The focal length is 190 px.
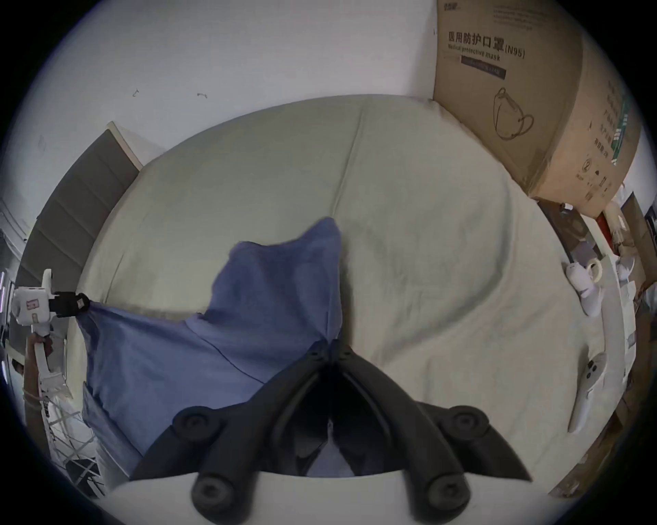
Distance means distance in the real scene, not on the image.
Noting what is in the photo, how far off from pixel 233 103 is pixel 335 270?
84.0 centimetres

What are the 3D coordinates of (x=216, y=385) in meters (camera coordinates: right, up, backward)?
(-0.128, -0.140, -0.169)

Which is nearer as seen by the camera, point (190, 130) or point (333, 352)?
point (333, 352)

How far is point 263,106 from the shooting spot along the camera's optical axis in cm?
58.3

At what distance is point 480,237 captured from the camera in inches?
8.13

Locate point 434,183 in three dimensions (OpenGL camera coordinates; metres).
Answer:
(0.167, 0.126, -0.260)

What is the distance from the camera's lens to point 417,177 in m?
0.269

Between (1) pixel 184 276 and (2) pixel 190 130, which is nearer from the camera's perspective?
(1) pixel 184 276

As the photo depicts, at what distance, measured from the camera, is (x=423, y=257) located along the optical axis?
20.4cm

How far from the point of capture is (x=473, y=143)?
0.325 meters

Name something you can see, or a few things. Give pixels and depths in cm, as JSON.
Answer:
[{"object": "sleeve", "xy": [283, 270], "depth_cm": 21.8}]

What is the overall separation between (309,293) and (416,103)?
0.703 meters

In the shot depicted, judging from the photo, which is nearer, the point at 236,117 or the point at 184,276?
the point at 184,276

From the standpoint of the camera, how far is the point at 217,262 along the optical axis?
0.238 m

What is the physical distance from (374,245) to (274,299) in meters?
0.127

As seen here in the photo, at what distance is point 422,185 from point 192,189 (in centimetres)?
46.1

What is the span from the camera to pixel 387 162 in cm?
29.3

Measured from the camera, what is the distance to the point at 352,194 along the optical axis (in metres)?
0.262
